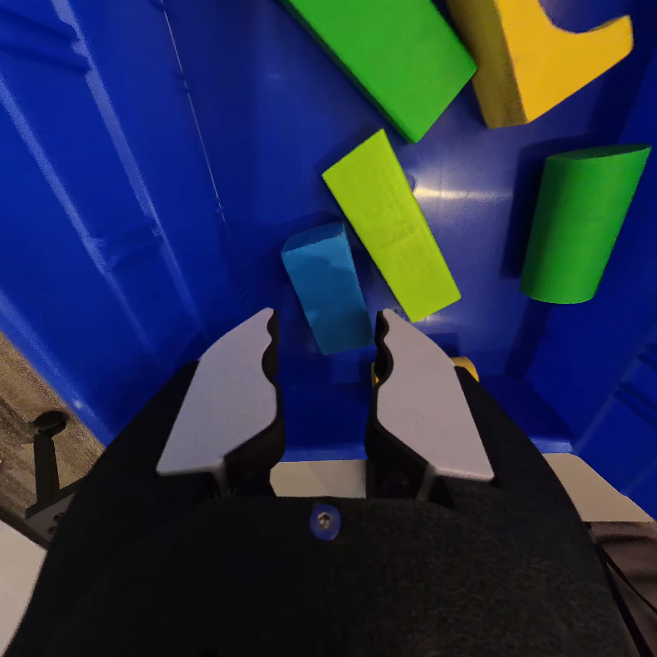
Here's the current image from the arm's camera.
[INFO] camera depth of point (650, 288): 0.116 meters
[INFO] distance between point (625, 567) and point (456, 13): 0.590 meters
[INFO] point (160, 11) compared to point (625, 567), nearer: point (160, 11)
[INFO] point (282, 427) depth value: 0.076 meters
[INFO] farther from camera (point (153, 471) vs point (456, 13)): point (456, 13)
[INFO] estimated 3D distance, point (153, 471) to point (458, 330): 0.171 meters
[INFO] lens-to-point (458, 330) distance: 0.176 meters
